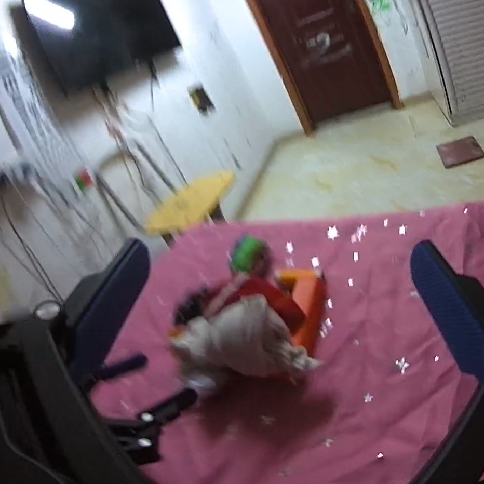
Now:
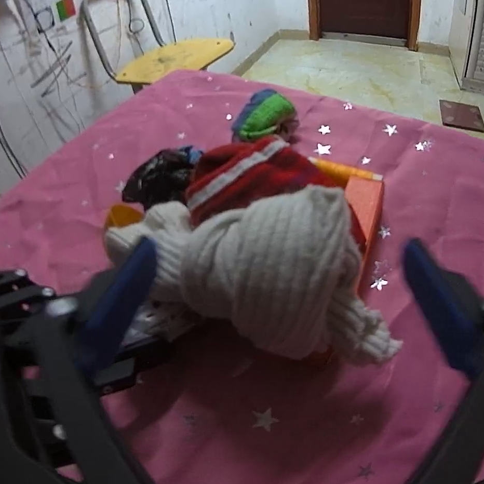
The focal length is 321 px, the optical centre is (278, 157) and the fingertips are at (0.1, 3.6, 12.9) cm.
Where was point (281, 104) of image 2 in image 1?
[252, 243]
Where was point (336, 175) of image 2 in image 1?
[289, 279]
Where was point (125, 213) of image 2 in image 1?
[176, 331]
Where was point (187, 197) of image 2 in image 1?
[201, 315]
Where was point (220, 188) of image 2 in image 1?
[216, 307]
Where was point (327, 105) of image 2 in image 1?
[290, 228]
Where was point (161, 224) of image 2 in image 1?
[191, 332]
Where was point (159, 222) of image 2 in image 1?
[190, 331]
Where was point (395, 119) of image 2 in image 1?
[337, 221]
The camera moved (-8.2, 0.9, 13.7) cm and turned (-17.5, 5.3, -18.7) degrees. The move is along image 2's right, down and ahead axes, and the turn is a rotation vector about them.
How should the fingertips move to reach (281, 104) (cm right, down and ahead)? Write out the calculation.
Same point in image 1: (252, 243)
Lens distortion: small
With the camera's turn undone = (252, 243) rotated by (17.5, -5.3, 18.7) degrees = (213, 128)
Parallax in x = 213 - 281 = -68 px
Pixels from centre = 213 - 278 = -65 px
Depth = (focal length * move right - pixels from centre * move ahead) / parallax = (321 * (-8.2) - (-65) * 13.7) / (-68) = (-2632.2 - (-890.5)) / (-68) = -1741.7 / (-68) = 25.6 cm
Right of the camera = (x - centre x) * depth / focal length = (281 - 278) * 25.6 / 321 = 0.2 cm
Down from the camera = (y - centre y) * depth / focal length = (104 - 157) * 25.6 / 321 = -4.2 cm
From the fingertips = (right, down, depth) - fingertips = (0.2, -4.2, 25.6) - (0.1, 3.6, 12.9) = (0.1, -7.8, 12.7) cm
Would closing now pinch that exact spot? no
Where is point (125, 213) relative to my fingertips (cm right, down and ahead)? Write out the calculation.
Same point in image 1: (176, 331)
Lens distortion: too large to triangulate
Estimated depth ≈ 18.9 cm
Right of the camera ≈ -10.0 cm
Down from the camera ≈ 3.6 cm
From the fingertips = (right, down, depth) - fingertips = (-10.0, 3.6, 18.9) - (0.1, 3.6, 12.9) = (-10.1, 0.0, 6.0) cm
Would closing now pinch that exact spot? no
